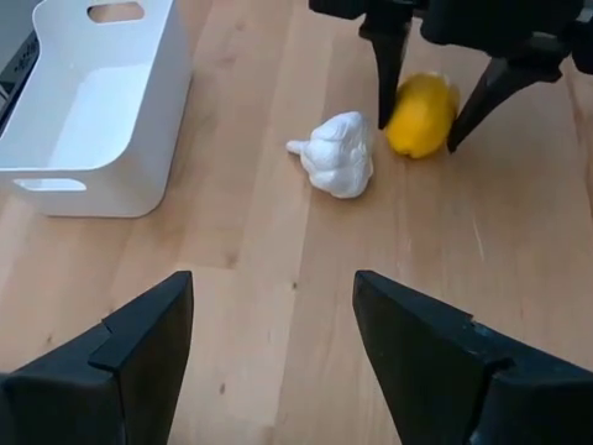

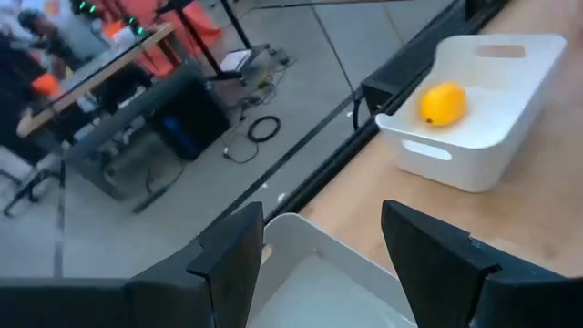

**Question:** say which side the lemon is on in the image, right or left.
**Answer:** right

